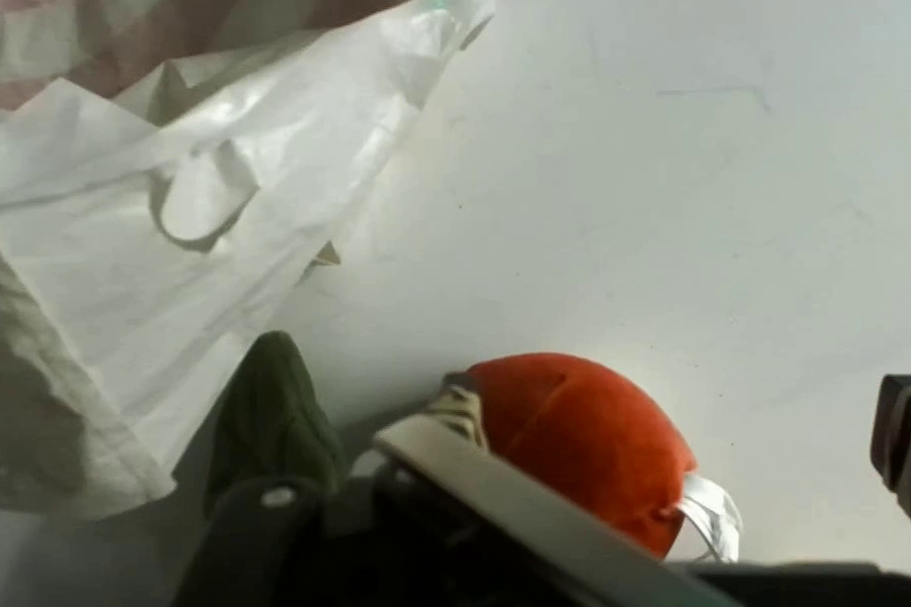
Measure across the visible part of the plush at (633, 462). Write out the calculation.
Actual size ~ 8.9 cm
Edge pixels: (479, 363), (738, 530)
Apparent size = sqrt((738 - 479)**2 + (530 - 363)**2) = 308 px
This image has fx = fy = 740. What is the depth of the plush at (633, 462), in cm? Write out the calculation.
Depth = focal length * actual size / apparent size = 740 * 8.9 / 308 = 21.4 cm
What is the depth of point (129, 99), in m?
0.228
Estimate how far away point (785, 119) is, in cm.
25.3
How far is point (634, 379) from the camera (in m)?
0.257
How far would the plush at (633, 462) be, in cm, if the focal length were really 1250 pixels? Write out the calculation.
Depth = focal length * actual size / apparent size = 1250 * 8.9 / 308 = 36.1 cm
